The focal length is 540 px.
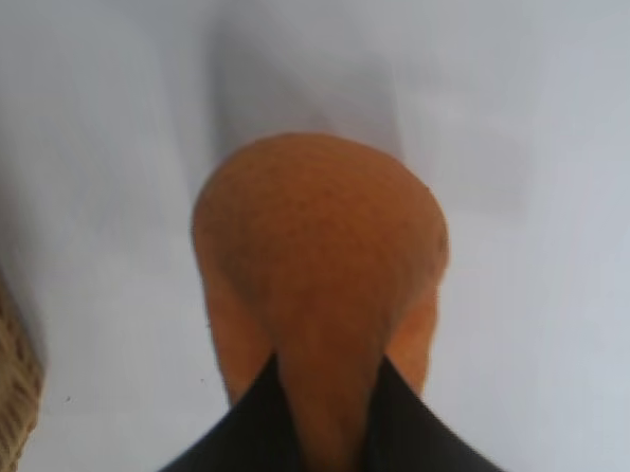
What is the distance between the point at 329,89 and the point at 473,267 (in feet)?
0.219

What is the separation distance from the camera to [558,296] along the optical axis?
159 millimetres

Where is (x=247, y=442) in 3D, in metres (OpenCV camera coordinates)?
(-0.009, 0.028, 0.075)

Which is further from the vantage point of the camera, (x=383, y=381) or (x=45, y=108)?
(x=45, y=108)

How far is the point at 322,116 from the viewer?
0.501 ft

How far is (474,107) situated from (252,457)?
0.357 feet

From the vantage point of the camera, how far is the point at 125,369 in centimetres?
20.2

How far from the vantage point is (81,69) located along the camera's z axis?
0.530ft

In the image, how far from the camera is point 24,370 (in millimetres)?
206

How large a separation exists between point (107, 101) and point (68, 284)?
6.8cm

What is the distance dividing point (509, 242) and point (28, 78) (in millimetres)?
151

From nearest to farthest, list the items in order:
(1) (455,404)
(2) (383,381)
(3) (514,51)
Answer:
(2) (383,381) → (3) (514,51) → (1) (455,404)

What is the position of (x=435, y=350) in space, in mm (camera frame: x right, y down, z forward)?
(38, 37, 173)

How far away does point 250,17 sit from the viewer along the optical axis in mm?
146

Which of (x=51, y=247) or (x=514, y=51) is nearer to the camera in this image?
(x=514, y=51)

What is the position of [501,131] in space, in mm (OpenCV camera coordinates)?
(50, -28, 145)

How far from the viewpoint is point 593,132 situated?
14.1 centimetres

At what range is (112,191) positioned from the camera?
175 millimetres

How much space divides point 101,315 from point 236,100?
94 mm

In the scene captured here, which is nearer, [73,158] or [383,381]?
[383,381]

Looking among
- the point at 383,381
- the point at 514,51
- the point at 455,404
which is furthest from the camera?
the point at 455,404

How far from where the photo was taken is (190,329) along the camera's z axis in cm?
18.9
